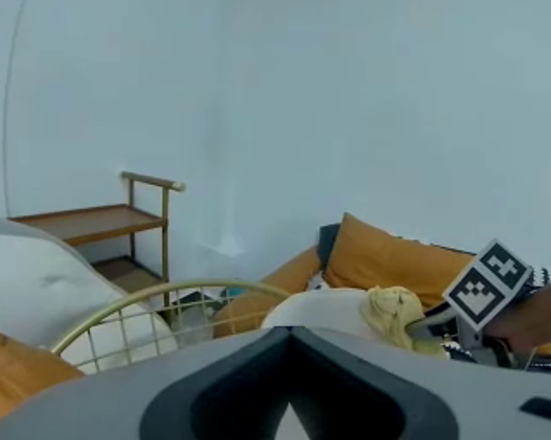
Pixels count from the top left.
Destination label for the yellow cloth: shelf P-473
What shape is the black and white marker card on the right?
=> Square
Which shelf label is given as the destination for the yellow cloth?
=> P-473
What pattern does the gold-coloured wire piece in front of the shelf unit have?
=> It has an open grid of crossing wires.
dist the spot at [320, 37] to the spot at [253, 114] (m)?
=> 0.48 m.
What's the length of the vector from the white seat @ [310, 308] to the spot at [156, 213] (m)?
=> 0.94 m.
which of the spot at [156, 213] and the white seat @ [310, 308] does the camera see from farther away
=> The spot at [156, 213].
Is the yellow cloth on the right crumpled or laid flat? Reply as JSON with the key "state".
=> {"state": "crumpled"}
